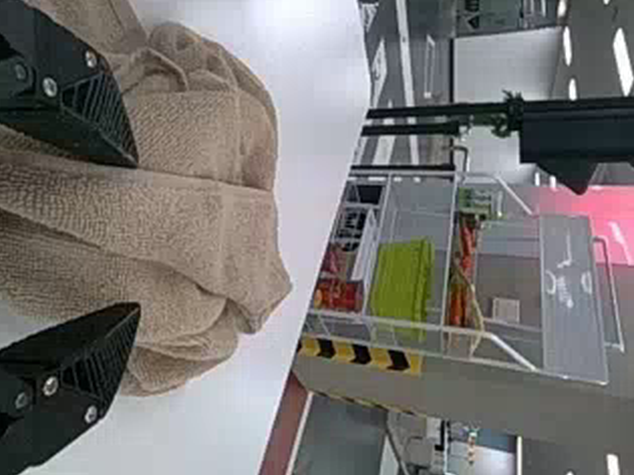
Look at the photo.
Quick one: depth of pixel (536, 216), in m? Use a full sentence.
Pixel (536, 216) lies at roughly 1.955 meters from the camera.
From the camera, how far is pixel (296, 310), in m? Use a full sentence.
The range from the camera to pixel (296, 310) is 0.565 meters.
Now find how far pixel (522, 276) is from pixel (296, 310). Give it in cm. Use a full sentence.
The segment joining pixel (296, 310) and pixel (522, 276) has a length of 206.5 centimeters.
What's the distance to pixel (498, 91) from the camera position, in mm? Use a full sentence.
From the viewpoint of this photo, pixel (498, 91) is 9504 millimeters away.
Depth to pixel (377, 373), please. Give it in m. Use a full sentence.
The depth of pixel (377, 373) is 2.406 meters.
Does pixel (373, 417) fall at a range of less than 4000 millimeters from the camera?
Nope.
